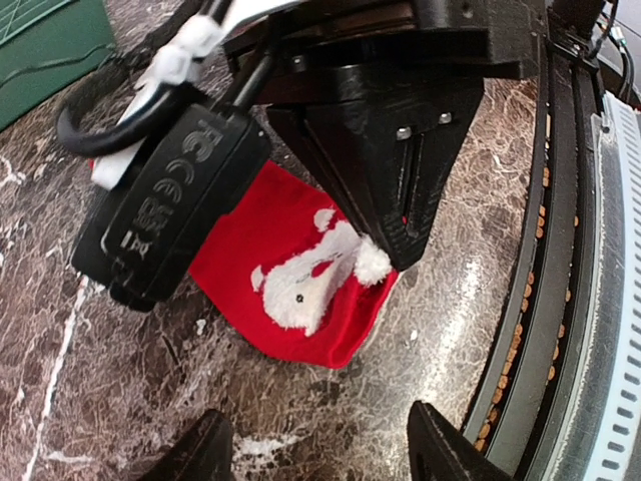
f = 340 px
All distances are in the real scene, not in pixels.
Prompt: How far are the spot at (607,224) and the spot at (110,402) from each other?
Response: 32.5 cm

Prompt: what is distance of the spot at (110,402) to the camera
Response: 14.4 cm

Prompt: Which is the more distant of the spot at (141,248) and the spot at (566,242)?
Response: the spot at (566,242)

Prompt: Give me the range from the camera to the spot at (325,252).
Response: 16.4 cm

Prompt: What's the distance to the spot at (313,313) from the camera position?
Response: 14.2 cm

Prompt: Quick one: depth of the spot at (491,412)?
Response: 14.5 cm

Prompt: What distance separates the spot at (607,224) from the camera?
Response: 17.8 cm

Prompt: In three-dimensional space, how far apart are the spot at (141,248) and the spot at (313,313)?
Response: 9.0 cm

